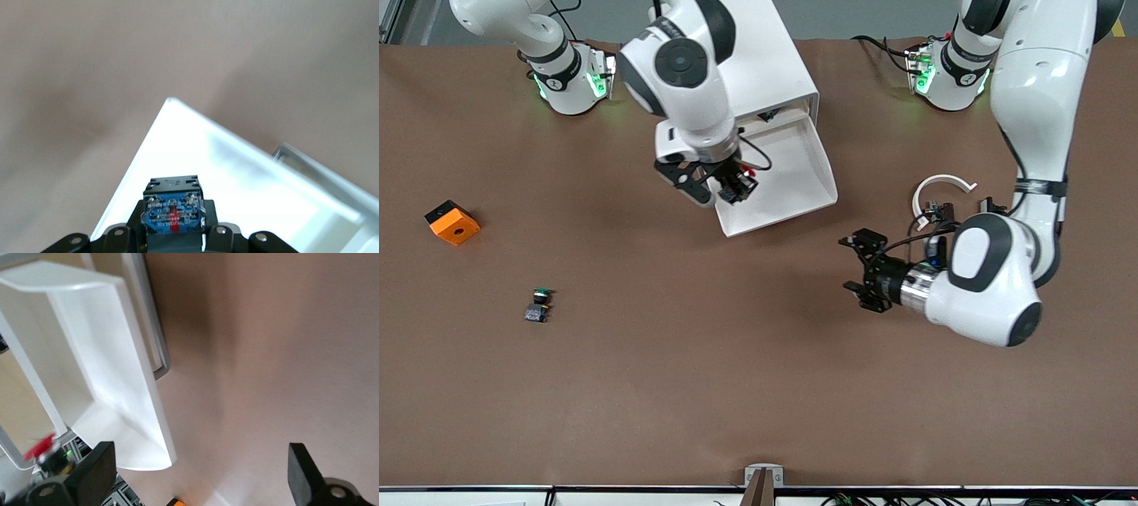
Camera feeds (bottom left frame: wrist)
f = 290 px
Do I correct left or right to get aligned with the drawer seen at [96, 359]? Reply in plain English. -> Easy: left.
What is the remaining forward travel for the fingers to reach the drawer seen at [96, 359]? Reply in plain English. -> Close to 25.1 cm.
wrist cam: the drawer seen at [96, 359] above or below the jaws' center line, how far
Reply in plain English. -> 2.3 cm up.
